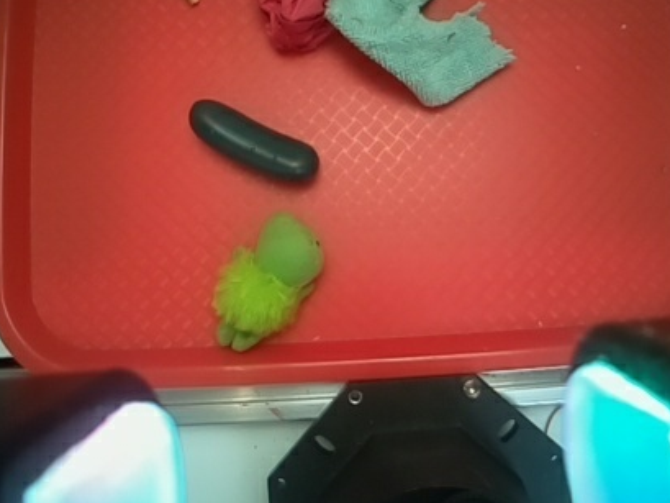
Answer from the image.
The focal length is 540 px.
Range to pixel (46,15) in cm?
31.0 centimetres, roughly.
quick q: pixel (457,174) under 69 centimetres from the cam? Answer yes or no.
yes
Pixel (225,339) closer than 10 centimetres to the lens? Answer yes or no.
no
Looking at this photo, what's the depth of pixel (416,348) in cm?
It's about 28.3 centimetres away.
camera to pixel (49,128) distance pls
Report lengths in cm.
Looks like 30.8 centimetres.
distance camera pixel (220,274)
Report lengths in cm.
Depth: 29.9 centimetres.
